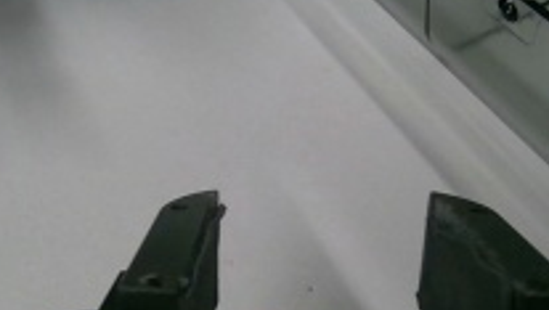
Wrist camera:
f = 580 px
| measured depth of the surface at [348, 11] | 20 centimeters |
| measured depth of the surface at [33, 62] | 21 centimeters |
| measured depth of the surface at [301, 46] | 19 centimeters |
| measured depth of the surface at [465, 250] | 8 centimeters |
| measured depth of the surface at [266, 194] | 16 centimeters |
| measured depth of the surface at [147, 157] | 17 centimeters |
